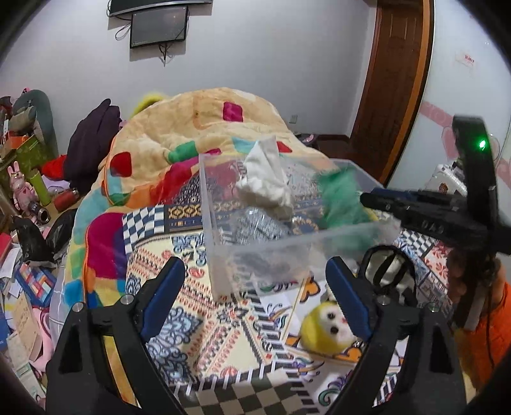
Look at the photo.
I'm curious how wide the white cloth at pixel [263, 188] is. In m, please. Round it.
0.07 m
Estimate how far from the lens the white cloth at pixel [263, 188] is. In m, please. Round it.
0.23 m
